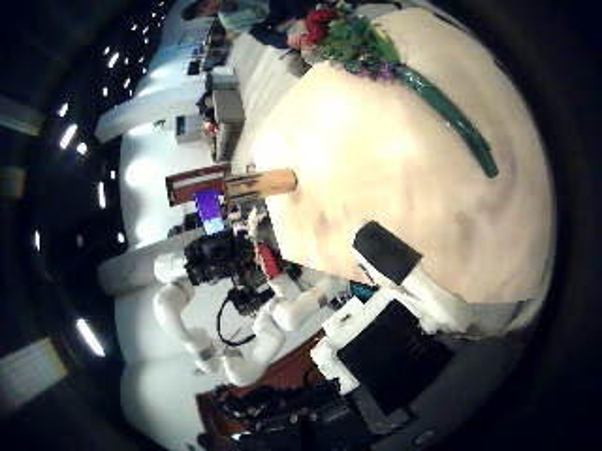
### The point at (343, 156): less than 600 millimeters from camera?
Yes

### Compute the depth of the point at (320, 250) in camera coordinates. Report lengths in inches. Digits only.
23.1

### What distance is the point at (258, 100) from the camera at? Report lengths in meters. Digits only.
1.824

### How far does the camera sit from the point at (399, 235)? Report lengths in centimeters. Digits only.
30.7

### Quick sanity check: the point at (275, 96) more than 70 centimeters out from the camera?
Yes

